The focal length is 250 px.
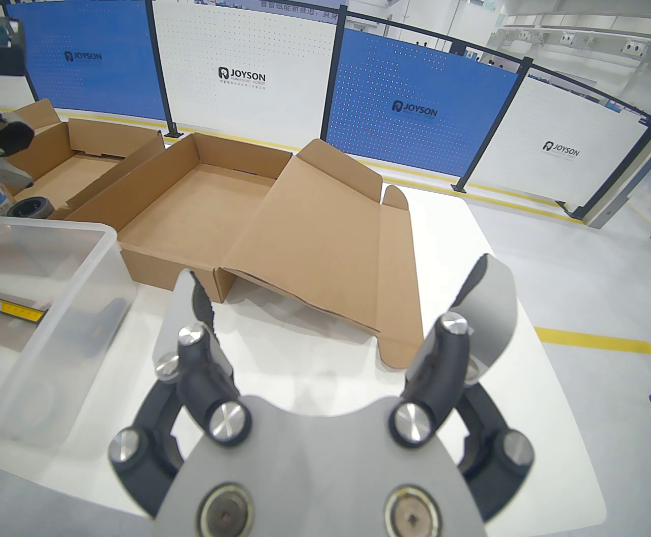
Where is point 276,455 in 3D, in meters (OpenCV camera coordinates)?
(-0.011, 0.044, 0.053)

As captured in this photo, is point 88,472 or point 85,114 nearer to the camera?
point 88,472

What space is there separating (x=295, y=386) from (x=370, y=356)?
9.5cm

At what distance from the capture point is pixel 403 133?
2227mm

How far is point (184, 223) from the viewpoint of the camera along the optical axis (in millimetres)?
395

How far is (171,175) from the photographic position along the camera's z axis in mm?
448

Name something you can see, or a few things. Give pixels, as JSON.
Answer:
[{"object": "clear bin", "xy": [62, 239]}]

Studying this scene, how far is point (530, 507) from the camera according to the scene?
0.678 feet

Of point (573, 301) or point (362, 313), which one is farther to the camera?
point (573, 301)

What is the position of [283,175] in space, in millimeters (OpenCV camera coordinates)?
(-70, -144, 421)

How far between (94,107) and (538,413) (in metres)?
3.683

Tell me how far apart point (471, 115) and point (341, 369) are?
2.536 metres

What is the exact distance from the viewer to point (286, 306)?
1.058 feet

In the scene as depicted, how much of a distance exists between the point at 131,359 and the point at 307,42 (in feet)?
7.799

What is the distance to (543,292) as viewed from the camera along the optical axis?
5.023 feet

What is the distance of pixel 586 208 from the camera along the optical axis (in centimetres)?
234.8

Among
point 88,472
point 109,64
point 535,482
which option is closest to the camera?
point 88,472

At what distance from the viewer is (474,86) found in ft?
6.127
